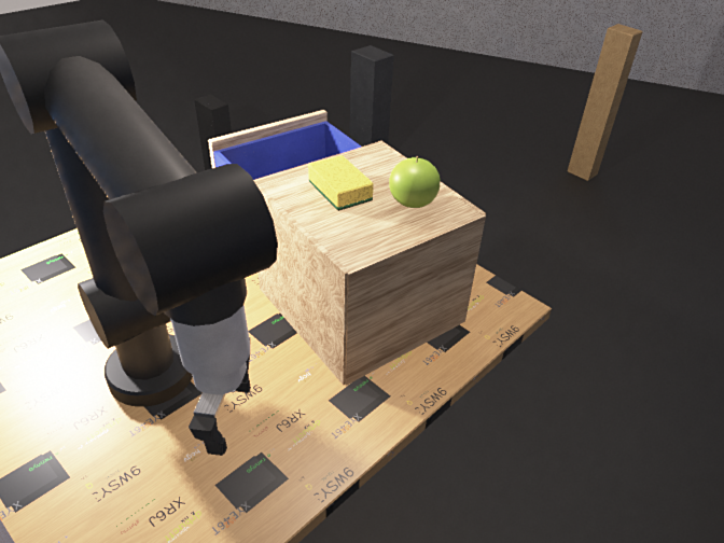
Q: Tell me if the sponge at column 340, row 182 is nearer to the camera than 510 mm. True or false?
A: False.
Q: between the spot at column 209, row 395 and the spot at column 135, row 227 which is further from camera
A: The spot at column 209, row 395.
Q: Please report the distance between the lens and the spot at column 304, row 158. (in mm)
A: 1289 mm.
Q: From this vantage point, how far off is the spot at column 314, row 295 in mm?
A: 979 mm.
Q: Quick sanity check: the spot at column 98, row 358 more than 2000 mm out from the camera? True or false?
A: False.
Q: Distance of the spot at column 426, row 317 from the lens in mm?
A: 1044 mm.
